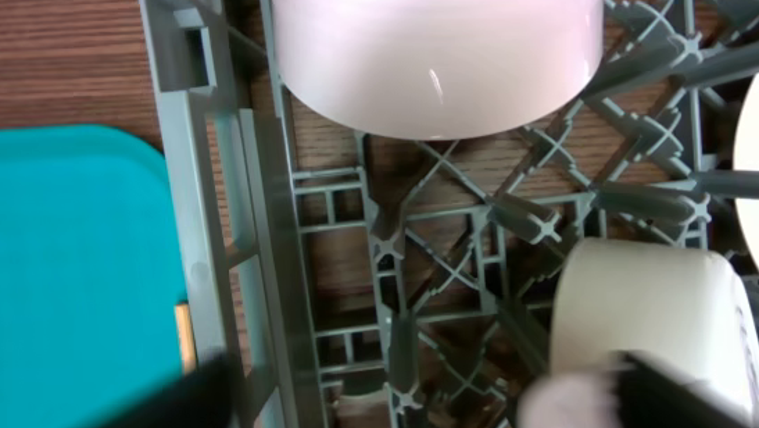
Q1. side-to-side offset of the teal tray @ [85, 281] from fingertips
A. right by 17.6 centimetres
B. left by 17.6 centimetres
A1. B.

Q2. The teal tray @ [85, 281]: still ahead of the fingertips after they advance 22 centimetres in the direction they face?
A. No
B. Yes
A2. A.

